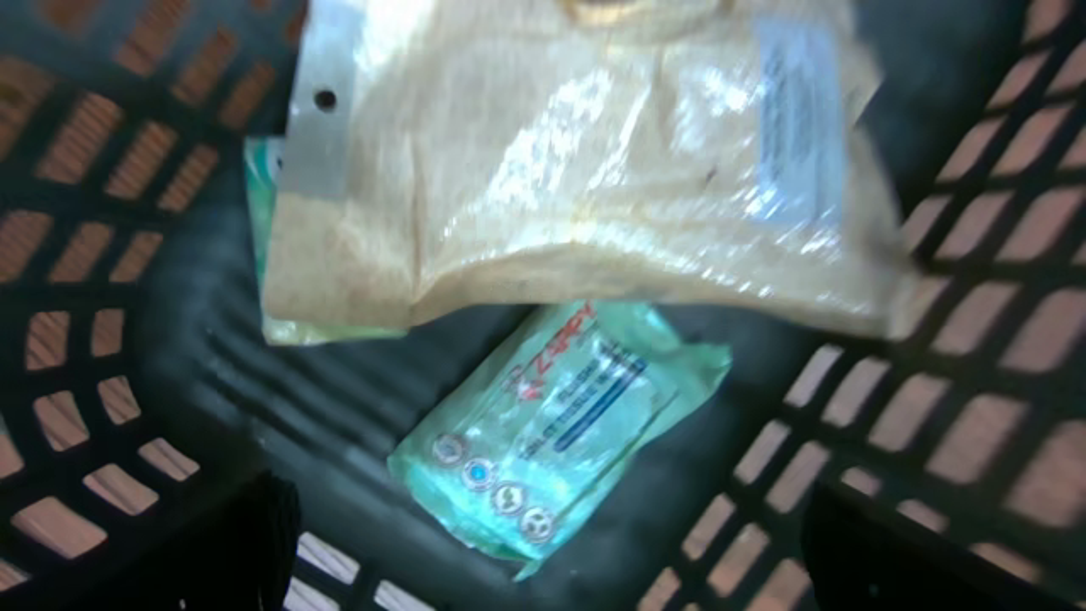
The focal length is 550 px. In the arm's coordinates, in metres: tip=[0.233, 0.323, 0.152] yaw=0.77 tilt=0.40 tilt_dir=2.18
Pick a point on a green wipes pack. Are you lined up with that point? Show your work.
Green wipes pack: pixel (511, 464)
Where the gripper would land: (521, 378)
Gap right in the picture: about -0.003 m
Gap up in the picture: about -0.033 m
Picture right, in the arm's axes = (cos(yaw), sin(yaw)) = (cos(0.77), sin(0.77)) = (0.718, 0.696)
Picture up, in the arm's axes = (-sin(yaw), cos(yaw)) = (-0.696, 0.718)
Move = gap right * picture right + gap up * picture up = -0.003 * (0.718, 0.696) + (-0.033) * (-0.696, 0.718) = (0.021, -0.026) m
New position = tip + move = (0.233, 0.323) + (0.021, -0.026) = (0.254, 0.297) m
Length of the move = sqrt(0.021^2 + (-0.026)^2) = 0.033 m
Lined up (within 0.02 m)? 0.033 >= 0.02, so no
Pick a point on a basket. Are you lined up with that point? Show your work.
Basket: pixel (160, 409)
Where the gripper would land: (521, 378)
Gap right in the picture: about -0.136 m
Gap up in the picture: about -0.013 m
Picture right, in the arm's axes = (cos(yaw), sin(yaw)) = (cos(0.77), sin(0.77)) = (0.718, 0.696)
Picture up, in the arm's axes = (-sin(yaw), cos(yaw)) = (-0.696, 0.718)
Move = gap right * picture right + gap up * picture up = -0.136 * (0.718, 0.696) + (-0.013) * (-0.696, 0.718) = (-0.089, -0.104) m
New position = tip + move = (0.233, 0.323) + (-0.089, -0.104) = (0.144, 0.219) m
Length of the move = sqrt((-0.089)^2 + (-0.104)^2) = 0.137 m
Lined up (within 0.02 m)? 0.137 >= 0.02, so no
